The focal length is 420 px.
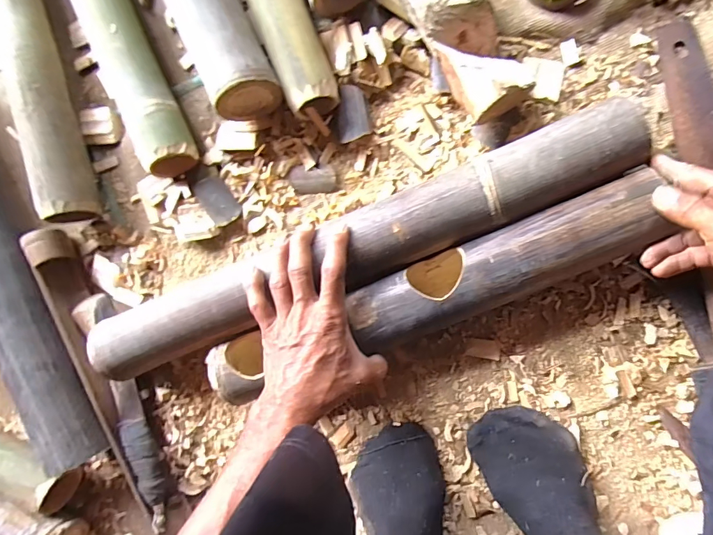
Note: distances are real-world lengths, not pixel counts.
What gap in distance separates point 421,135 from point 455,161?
49 mm

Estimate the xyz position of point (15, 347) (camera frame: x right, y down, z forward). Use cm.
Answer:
(-36.9, 8.8, 49.1)

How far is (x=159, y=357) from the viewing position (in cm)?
48.6

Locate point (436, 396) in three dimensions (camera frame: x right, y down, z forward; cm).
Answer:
(9.5, 15.0, 47.8)

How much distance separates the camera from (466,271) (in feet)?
1.302

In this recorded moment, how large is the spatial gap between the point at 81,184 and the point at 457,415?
0.500 metres

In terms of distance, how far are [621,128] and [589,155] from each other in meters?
0.035

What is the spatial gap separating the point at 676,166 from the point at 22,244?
67.8 cm

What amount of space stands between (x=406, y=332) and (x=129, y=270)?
0.342m

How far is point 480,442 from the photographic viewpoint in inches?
17.47

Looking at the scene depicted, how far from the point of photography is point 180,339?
464mm

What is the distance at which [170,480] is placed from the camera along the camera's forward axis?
535mm

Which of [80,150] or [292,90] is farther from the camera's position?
[80,150]

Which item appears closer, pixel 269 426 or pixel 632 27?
pixel 269 426

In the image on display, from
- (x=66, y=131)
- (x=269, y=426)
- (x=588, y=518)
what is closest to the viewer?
(x=269, y=426)

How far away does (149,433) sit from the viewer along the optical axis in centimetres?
52.5

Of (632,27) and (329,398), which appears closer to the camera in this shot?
(329,398)

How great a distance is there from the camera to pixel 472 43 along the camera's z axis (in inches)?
16.85

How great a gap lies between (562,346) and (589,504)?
163mm

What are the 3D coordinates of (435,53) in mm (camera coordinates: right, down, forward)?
(82, -218, 419)

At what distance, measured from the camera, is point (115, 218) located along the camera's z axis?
535 mm

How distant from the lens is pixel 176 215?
51.1cm

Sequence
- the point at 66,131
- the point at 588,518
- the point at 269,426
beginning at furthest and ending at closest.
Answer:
1. the point at 66,131
2. the point at 588,518
3. the point at 269,426
